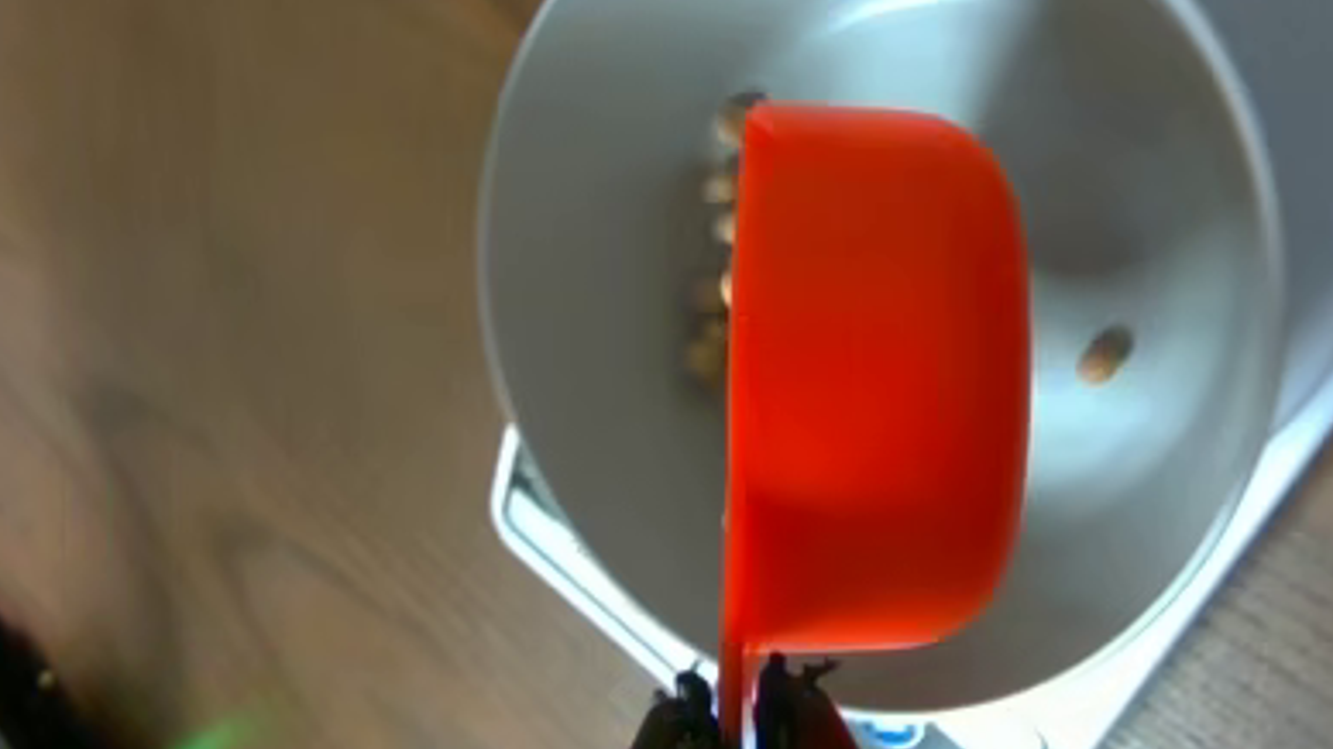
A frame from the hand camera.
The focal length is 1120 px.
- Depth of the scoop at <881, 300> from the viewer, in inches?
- 4.2 in.
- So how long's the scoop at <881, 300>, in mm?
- 54 mm.
